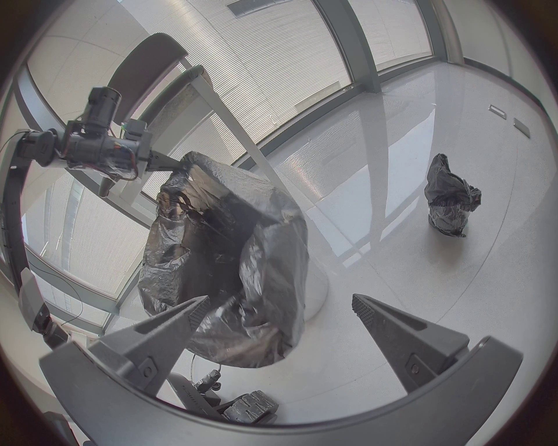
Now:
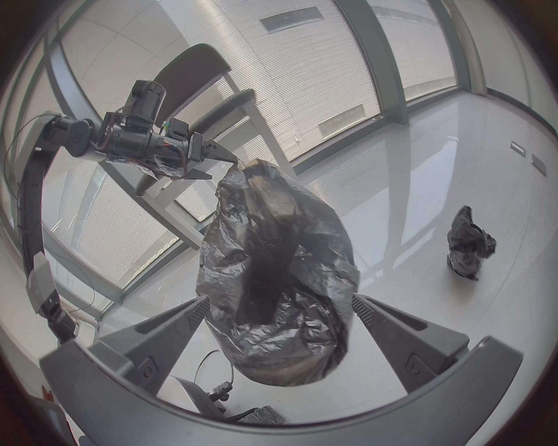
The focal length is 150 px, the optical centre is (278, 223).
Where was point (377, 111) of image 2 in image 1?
[348, 82]
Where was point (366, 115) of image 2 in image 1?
[335, 87]
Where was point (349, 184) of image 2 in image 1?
[320, 155]
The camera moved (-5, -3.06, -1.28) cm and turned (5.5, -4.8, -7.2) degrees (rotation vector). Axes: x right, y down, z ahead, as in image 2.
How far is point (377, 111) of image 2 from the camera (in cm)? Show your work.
Match in image 1: (348, 82)
Lens distortion: too large to triangulate
Depth ≈ 73.6 cm
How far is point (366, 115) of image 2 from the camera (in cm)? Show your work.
Match in image 1: (335, 87)
Lens distortion: too large to triangulate
Depth ≈ 74.7 cm
